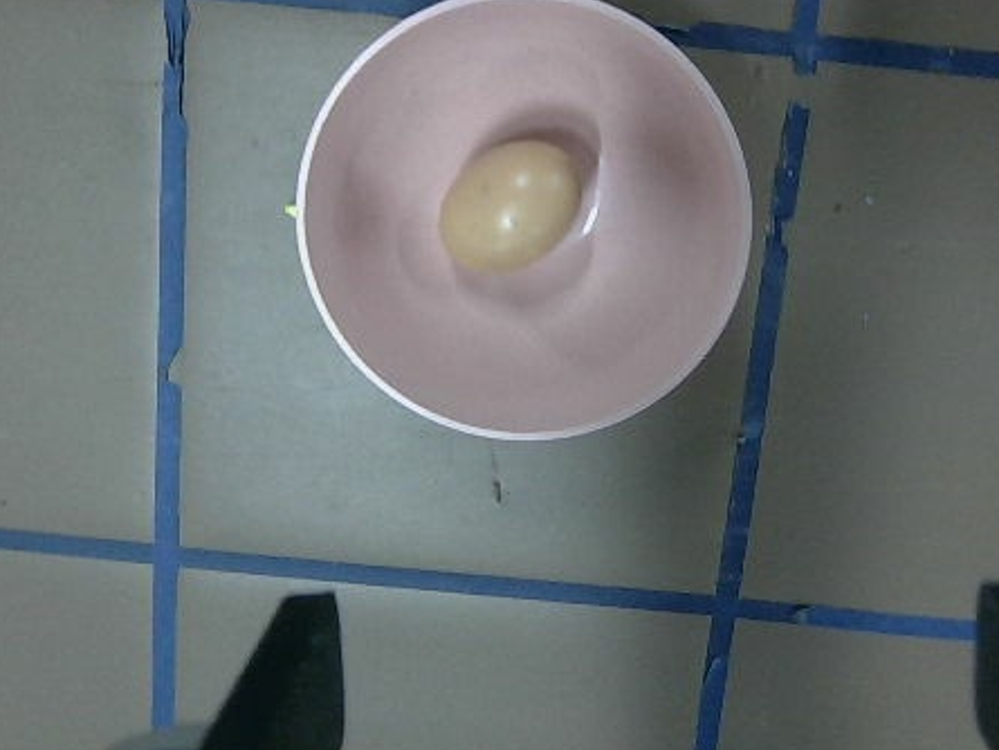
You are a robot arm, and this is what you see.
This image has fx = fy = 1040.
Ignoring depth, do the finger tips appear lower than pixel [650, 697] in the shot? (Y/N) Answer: N.
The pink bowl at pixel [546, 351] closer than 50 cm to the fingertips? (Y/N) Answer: Y
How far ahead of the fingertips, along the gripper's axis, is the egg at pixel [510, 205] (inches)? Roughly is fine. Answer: The egg at pixel [510, 205]: 9 in.
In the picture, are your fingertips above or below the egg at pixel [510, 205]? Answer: The fingertips appear below the egg at pixel [510, 205] in the picture.
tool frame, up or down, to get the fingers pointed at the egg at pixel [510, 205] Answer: The gripper should go up.
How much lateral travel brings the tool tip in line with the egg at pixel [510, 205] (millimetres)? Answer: Probably 34 mm left.
